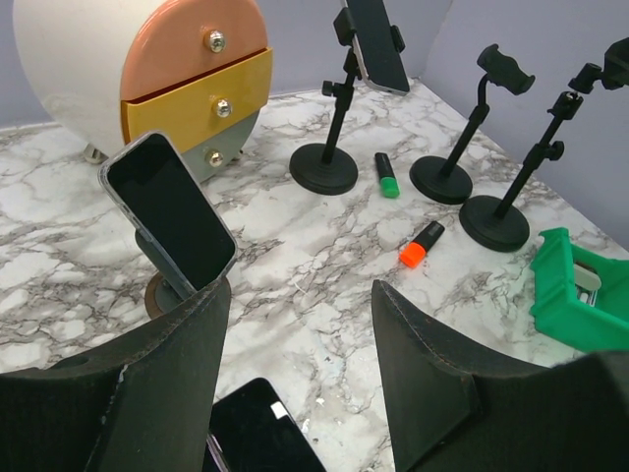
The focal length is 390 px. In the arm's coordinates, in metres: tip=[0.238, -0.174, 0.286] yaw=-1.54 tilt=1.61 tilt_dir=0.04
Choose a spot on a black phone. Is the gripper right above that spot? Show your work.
Black phone: pixel (254, 433)
Spot straight below the gripper: (248, 458)
Error right in the picture ≈ 0.003 m
Error up in the picture ≈ 0.021 m
Picture right, in the arm's axes = (cos(yaw), sin(yaw)) = (cos(-1.54), sin(-1.54)) = (0.031, -1.000)
Picture up, in the arm's axes = (-sin(yaw), cos(yaw)) = (1.000, 0.031)
Move = error right × picture right + error up × picture up = 0.003 × (0.031, -1.000) + 0.021 × (1.000, 0.031) = (0.021, -0.002) m
Target = tip + move = (0.238, -0.174) + (0.021, -0.002) = (0.259, -0.176) m
Length of the move = √(0.021² + (-0.002)²) = 0.021 m
Lined up (within 0.02 m)? 0.021 ≥ 0.02, so no
